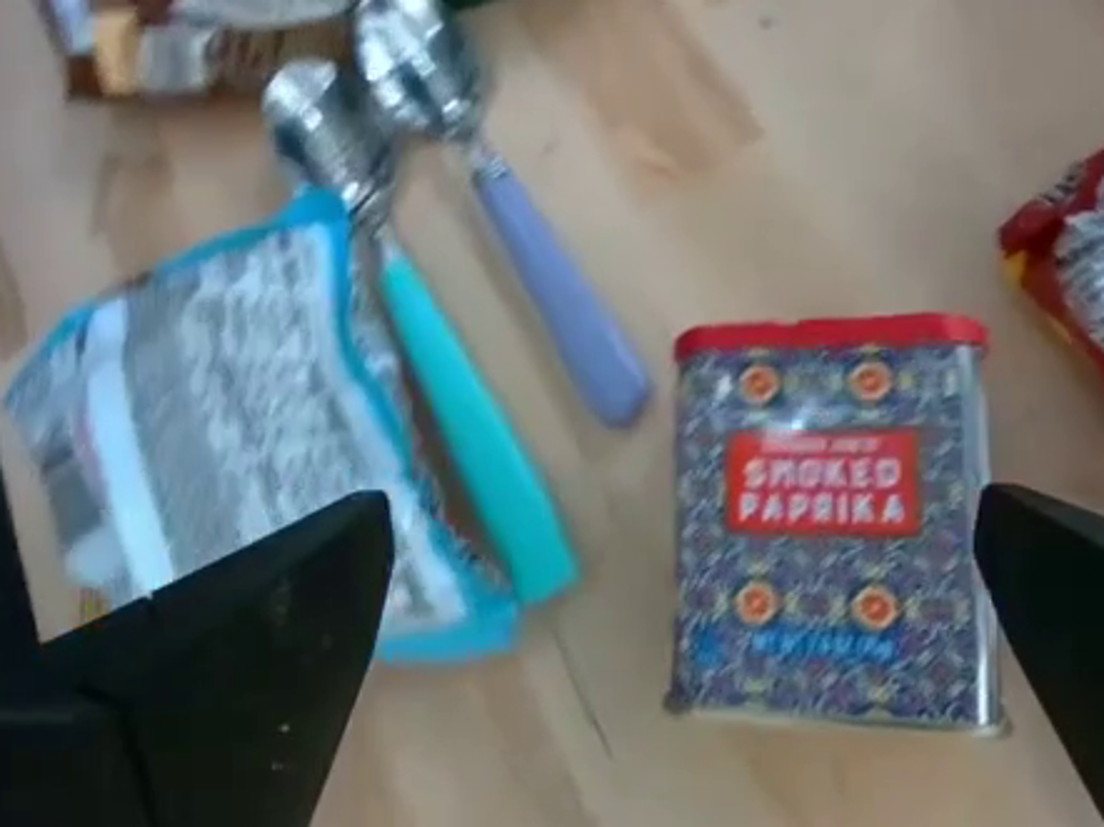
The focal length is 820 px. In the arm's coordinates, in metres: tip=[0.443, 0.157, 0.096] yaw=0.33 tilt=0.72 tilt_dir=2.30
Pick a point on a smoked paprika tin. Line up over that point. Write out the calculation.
Smoked paprika tin: at (835, 610)
Going straight down, the gripper lands at: (775, 567)
Gap right in the image ~ 0.011 m
Gap up in the image ~ -0.008 m
Image right, in the arm's axes = (cos(yaw), sin(yaw)) = (cos(0.33), sin(0.33)) = (0.946, 0.324)
Image up, in the arm's axes = (-sin(yaw), cos(yaw)) = (-0.324, 0.946)
Move = gap right * image right + gap up * image up = 0.011 * (0.946, 0.324) + (-0.008) * (-0.324, 0.946) = (0.013, -0.004) m
Target = tip + move = (0.443, 0.157) + (0.013, -0.004) = (0.456, 0.153) m
Distance to move = sqrt(0.013**2 + (-0.004)**2) = 0.014 m
Lined up before moving (within 0.02 m)? 0.014 < 0.02, so yes
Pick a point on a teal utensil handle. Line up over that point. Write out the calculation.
Teal utensil handle: at (495, 465)
Going straight down, the gripper lands at: (775, 567)
Gap right in the image ~ -0.077 m
Gap up in the image ~ 0.031 m
Image right, in the arm's axes = (cos(yaw), sin(yaw)) = (cos(0.33), sin(0.33)) = (0.946, 0.324)
Image up, in the arm's axes = (-sin(yaw), cos(yaw)) = (-0.324, 0.946)
Move = gap right * image right + gap up * image up = -0.077 * (0.946, 0.324) + 0.031 * (-0.324, 0.946) = (-0.083, 0.004) m
Target = tip + move = (0.443, 0.157) + (-0.083, 0.004) = (0.360, 0.161) m
Distance to move = sqrt((-0.083)**2 + 0.004**2) = 0.083 m
Lined up before moving (within 0.02 m)? 0.083 >= 0.02, so no
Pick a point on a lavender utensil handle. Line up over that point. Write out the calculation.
Lavender utensil handle: at (600, 361)
Going straight down, the gripper lands at: (775, 567)
Gap right in the image ~ -0.050 m
Gap up in the image ~ 0.060 m
Image right, in the arm's axes = (cos(yaw), sin(yaw)) = (cos(0.33), sin(0.33)) = (0.946, 0.324)
Image up, in the arm's axes = (-sin(yaw), cos(yaw)) = (-0.324, 0.946)
Move = gap right * image right + gap up * image up = -0.050 * (0.946, 0.324) + 0.060 * (-0.324, 0.946) = (-0.067, 0.041) m
Target = tip + move = (0.443, 0.157) + (-0.067, 0.041) = (0.376, 0.198) m
Distance to move = sqrt((-0.067)**2 + 0.041**2) = 0.079 m
Lined up before moving (within 0.02 m)? 0.079 >= 0.02, so no
